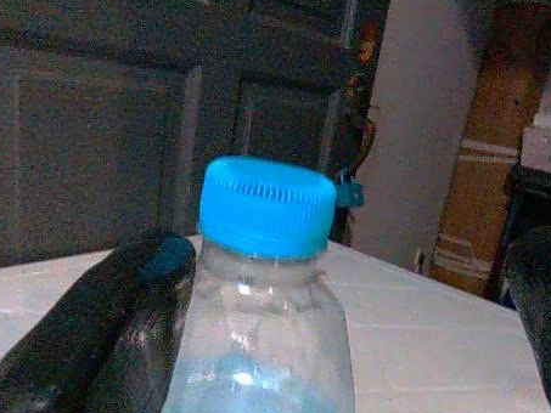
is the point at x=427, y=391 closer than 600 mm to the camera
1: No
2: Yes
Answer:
2
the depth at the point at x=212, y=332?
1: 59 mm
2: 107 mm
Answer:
2
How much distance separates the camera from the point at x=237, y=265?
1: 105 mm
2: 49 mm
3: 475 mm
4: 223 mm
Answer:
1
